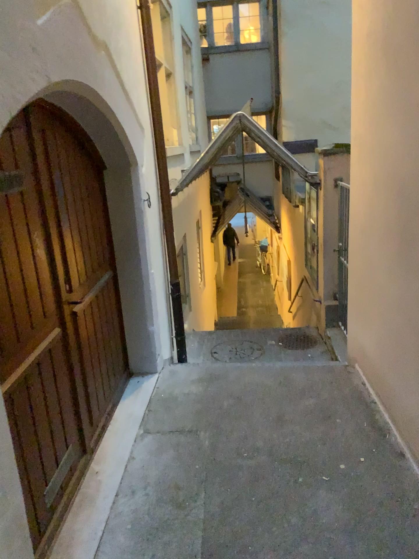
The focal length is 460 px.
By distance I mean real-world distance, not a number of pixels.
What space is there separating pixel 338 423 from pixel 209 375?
125cm

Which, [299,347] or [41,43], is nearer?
[41,43]

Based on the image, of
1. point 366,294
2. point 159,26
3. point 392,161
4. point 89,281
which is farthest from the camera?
point 159,26

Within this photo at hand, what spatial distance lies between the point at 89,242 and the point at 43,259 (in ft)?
2.62

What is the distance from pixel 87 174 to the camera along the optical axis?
3.19 m

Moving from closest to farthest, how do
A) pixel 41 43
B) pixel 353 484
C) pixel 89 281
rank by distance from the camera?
pixel 41 43
pixel 353 484
pixel 89 281

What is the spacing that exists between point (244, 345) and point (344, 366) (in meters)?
1.07

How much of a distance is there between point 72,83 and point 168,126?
2723mm

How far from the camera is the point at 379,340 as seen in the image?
319 centimetres

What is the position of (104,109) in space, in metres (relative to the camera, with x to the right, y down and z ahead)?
(-0.62, -0.99, 2.78)

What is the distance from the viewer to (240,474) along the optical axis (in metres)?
2.69

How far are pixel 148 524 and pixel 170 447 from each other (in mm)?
632

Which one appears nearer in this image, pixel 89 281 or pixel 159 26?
pixel 89 281

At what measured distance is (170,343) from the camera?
168 inches

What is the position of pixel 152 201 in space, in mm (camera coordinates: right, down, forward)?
(-508, -659, 4211)

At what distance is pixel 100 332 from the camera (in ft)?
10.8

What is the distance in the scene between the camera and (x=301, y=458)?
2801 mm

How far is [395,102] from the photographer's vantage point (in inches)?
105

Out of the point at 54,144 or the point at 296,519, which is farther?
the point at 54,144

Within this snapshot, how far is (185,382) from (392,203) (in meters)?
2.19

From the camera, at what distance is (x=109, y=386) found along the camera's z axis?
349cm

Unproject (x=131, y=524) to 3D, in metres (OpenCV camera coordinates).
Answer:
(-0.40, 1.28, 2.36)

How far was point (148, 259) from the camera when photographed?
397 cm
